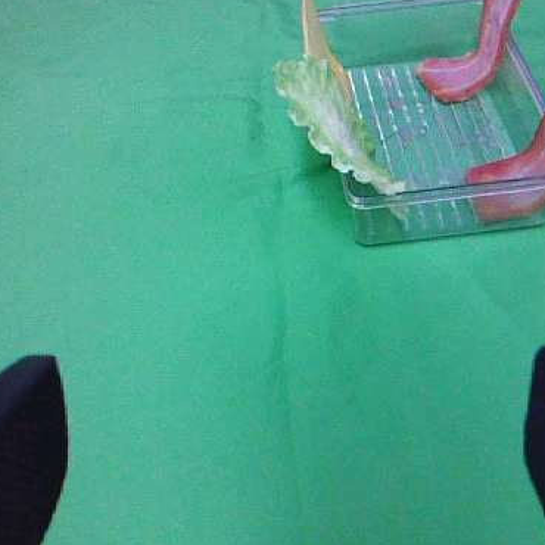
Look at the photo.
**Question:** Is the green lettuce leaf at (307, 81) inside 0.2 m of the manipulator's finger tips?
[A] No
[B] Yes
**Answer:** [A] No

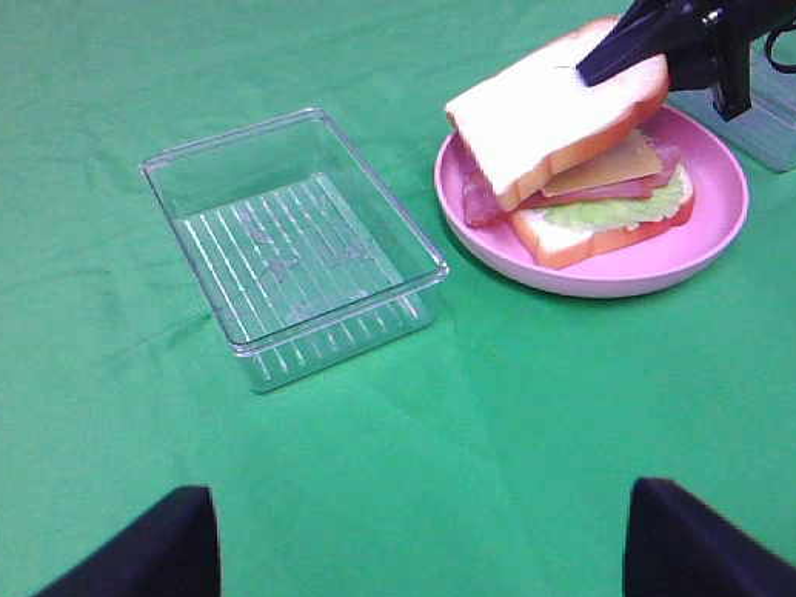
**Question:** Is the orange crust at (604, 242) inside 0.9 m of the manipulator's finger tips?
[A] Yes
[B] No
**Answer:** [A] Yes

